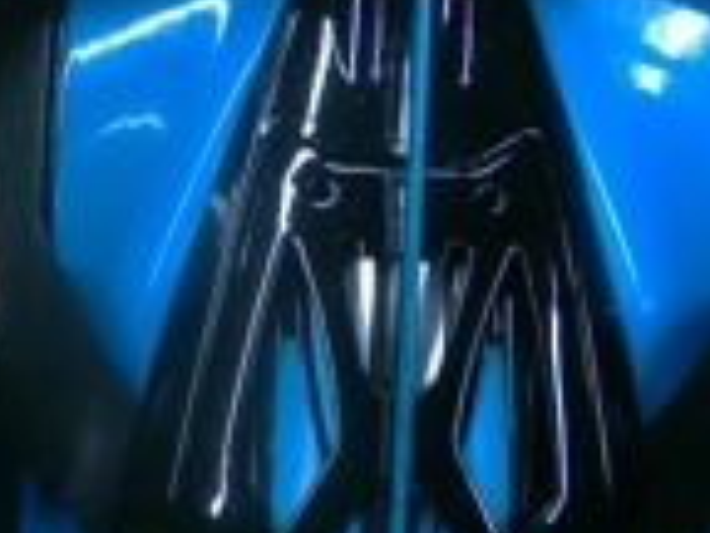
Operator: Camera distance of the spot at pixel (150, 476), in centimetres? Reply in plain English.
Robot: Around 7.8cm.
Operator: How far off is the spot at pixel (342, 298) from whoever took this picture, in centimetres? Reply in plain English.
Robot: I'd estimate 7.8cm.
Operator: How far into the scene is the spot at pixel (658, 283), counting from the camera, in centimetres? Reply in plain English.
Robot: About 7.9cm.
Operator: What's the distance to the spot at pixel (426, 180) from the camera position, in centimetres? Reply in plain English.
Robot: 7.8cm from the camera.
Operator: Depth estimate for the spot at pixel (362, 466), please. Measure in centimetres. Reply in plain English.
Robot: About 7.8cm.
